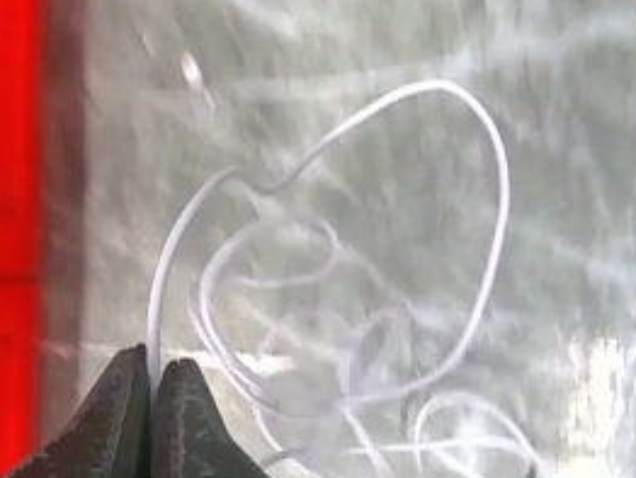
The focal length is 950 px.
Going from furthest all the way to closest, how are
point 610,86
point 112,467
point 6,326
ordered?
point 610,86 > point 6,326 > point 112,467

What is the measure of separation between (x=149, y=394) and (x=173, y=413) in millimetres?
10

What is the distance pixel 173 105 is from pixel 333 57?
1.92 inches

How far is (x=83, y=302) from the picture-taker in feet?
0.93

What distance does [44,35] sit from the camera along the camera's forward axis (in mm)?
259

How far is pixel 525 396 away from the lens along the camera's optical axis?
27.5 centimetres

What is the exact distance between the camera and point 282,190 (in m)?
0.28

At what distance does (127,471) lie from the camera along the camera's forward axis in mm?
95

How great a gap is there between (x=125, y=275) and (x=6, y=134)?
2.28 inches

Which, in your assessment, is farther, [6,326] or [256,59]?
[256,59]

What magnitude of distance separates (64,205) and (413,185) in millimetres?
104

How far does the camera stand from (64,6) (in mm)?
283

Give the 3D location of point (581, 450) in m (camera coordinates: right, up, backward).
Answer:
(0.073, -0.059, -0.274)

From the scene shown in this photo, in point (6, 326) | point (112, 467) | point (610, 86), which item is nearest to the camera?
point (112, 467)

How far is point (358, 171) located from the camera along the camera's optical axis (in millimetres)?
277

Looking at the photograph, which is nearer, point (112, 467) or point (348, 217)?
point (112, 467)

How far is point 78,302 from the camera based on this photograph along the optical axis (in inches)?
11.17

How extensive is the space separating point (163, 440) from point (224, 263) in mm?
176

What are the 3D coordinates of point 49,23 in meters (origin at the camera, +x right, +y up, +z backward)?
(-0.082, 0.066, -0.283)

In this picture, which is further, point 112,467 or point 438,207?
point 438,207

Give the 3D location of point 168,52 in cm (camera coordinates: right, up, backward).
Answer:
(-4.5, 5.5, -28.1)

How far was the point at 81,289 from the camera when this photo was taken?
284 millimetres

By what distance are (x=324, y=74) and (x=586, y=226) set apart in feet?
0.28
